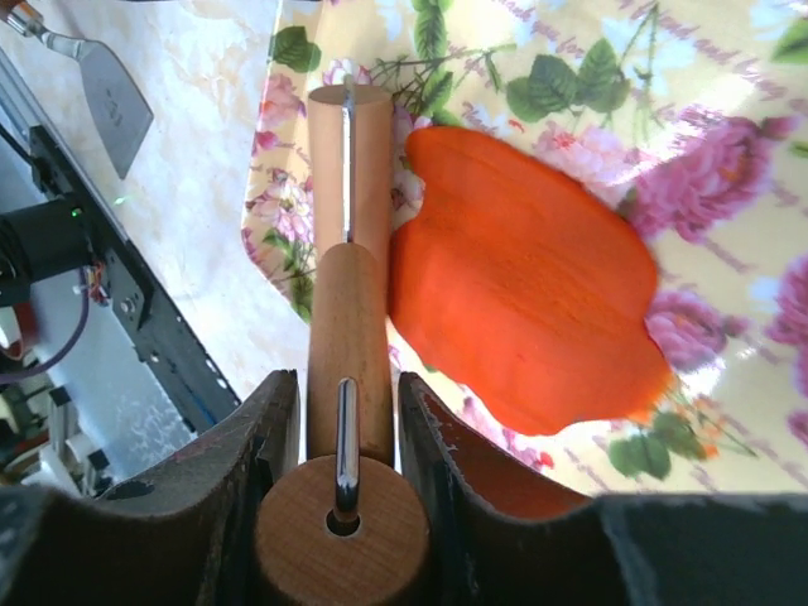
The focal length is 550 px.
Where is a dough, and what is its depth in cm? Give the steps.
Pixel: (523, 279)
Edges: (421, 208), (658, 397)
Span in pixels = √((658 - 421)² + (397 - 208)²) = 303 px
Physical span ≈ 10.7 cm
Distance from the camera = focal length · physical span / span in pixels = 550 · 10.7 / 303 = 19.4 cm
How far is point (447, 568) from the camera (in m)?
0.082
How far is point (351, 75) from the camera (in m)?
0.215
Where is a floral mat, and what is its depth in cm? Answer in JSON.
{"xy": [739, 152], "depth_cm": 13.7}
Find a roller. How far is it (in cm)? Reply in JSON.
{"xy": [346, 190], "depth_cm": 19.9}
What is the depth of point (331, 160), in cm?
19.9
